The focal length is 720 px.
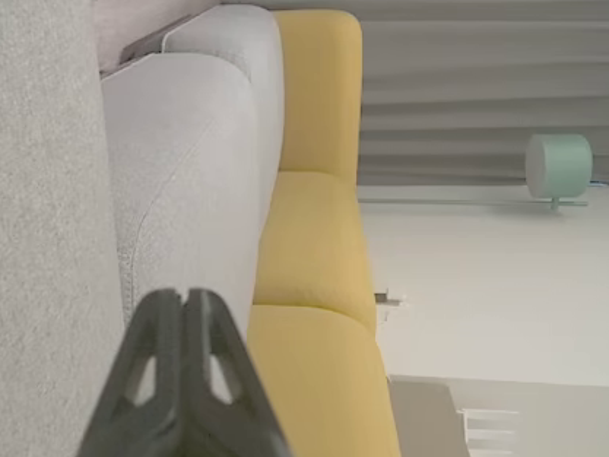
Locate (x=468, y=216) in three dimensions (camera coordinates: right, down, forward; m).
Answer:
(0.733, -0.050, 3.479)

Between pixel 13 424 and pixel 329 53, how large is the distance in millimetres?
2756

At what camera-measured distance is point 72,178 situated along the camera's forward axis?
12.11 inches

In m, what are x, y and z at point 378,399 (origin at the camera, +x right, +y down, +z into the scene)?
(0.149, 0.354, 1.517)

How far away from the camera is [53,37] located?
0.933 ft

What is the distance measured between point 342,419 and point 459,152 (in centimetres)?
272.4

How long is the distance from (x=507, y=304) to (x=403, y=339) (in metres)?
0.465

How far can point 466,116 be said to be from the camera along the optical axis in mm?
3837

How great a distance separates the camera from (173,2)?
2398 millimetres

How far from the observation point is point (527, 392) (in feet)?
6.961

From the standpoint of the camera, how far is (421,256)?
300.9cm

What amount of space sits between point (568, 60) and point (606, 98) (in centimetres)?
27.2

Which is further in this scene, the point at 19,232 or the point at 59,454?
the point at 59,454

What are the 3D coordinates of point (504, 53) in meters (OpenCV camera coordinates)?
(0.950, -0.850, 3.725)

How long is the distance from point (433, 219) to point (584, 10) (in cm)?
124.0

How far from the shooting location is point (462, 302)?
103.02 inches

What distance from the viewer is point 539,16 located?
12.012 feet

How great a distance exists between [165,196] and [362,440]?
30.88 inches

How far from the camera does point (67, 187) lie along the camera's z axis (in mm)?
298
